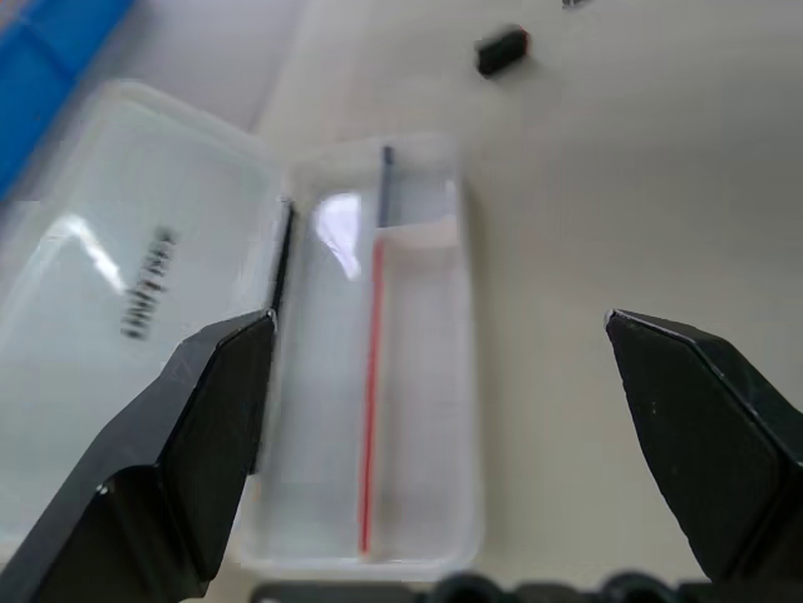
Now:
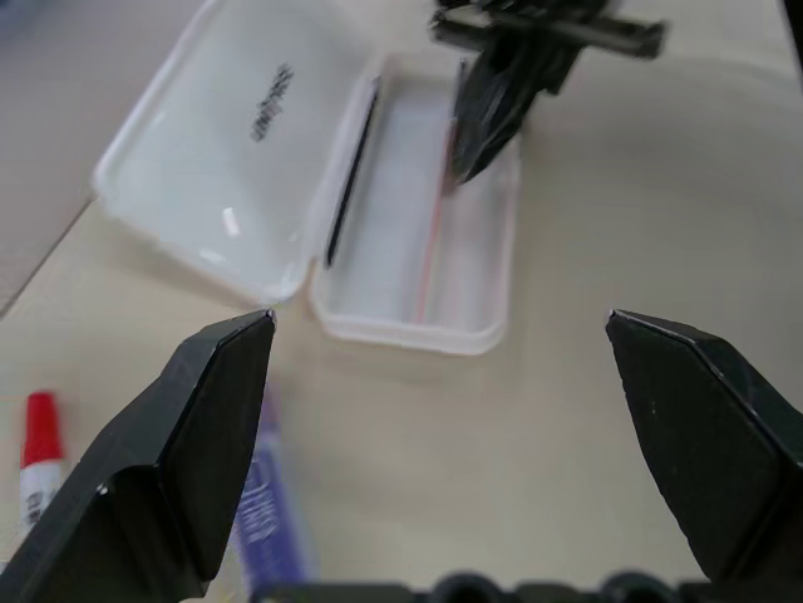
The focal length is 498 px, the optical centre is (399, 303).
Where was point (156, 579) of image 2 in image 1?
on the gripper
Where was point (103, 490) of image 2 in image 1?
on the gripper
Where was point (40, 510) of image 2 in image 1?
out of view
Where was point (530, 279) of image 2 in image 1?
hidden
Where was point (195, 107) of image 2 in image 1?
hidden
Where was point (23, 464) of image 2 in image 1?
out of view
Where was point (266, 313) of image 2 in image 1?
on the gripper
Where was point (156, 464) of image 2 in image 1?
on the gripper
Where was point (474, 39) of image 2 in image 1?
moved
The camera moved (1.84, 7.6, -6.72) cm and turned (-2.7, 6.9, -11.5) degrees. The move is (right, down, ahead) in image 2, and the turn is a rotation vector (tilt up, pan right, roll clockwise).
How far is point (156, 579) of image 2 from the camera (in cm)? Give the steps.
Same point in image 1: it moves with the camera, so can't triangulate
Depth by eye: about 6.3 cm
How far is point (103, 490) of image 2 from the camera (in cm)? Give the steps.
Same point in image 1: it moves with the camera, so can't triangulate
Depth by eye: about 5.6 cm
